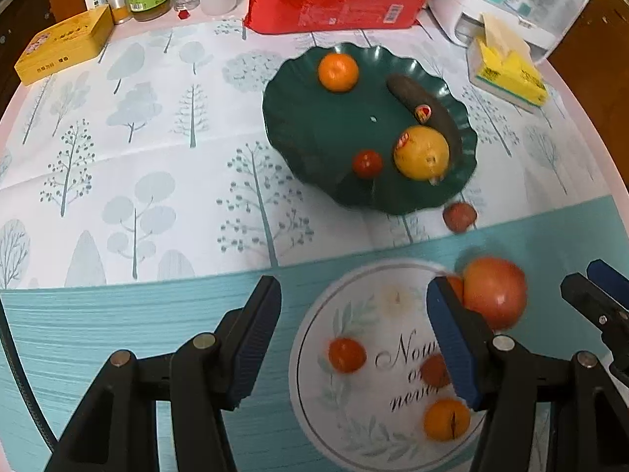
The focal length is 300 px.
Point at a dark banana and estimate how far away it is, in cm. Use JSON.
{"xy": [426, 109], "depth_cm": 32.1}
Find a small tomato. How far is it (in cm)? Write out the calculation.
Location: (368, 163)
Opposite edges: (351, 164), (382, 164)
Apparent size = 382 - 351 = 31 px
Actual size: about 2.9 cm
Distance = focal length * actual size / apparent size = 300 * 2.9 / 31 = 28.1 cm
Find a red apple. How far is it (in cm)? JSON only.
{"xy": [495, 291], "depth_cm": 21.4}
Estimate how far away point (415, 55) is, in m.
0.420
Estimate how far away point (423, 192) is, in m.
0.293
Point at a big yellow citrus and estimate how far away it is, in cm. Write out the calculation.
Location: (422, 153)
Opposite edges: (410, 179), (435, 130)
Apparent size = sqrt((435 - 410)^2 + (179 - 130)^2) = 55 px
Actual size: about 5.3 cm
Distance = focal length * actual size / apparent size = 300 * 5.3 / 55 = 28.9 cm
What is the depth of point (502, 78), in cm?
39.4
